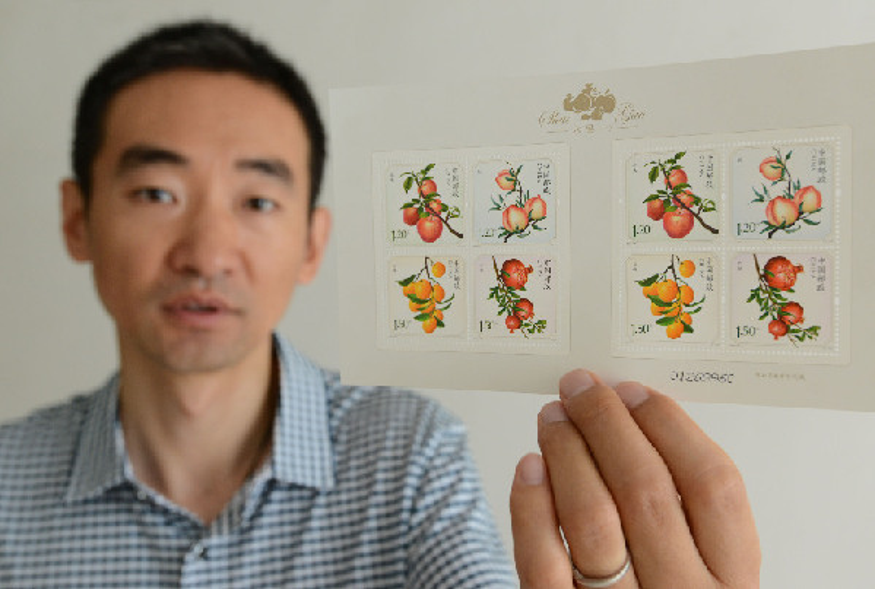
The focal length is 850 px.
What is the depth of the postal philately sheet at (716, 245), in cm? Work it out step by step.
Endpoints: (613, 245), (851, 245)
True span: about 7.6 cm
Span in the image = 851 - 613 = 238 px
Distance from the camera = focal length * true span / span in the image = 850 * 7.6 / 238 = 27.1 cm
